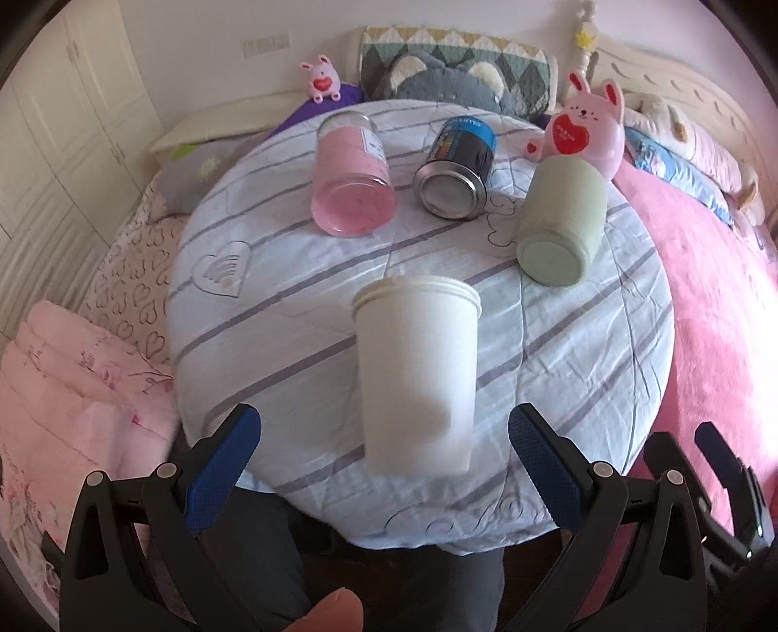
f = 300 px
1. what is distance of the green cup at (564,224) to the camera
17.2 centimetres.
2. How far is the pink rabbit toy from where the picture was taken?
23.9 centimetres.
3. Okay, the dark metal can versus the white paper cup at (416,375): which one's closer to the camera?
The white paper cup.
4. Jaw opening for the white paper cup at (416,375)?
5.9 centimetres.
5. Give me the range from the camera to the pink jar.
20.0 centimetres.
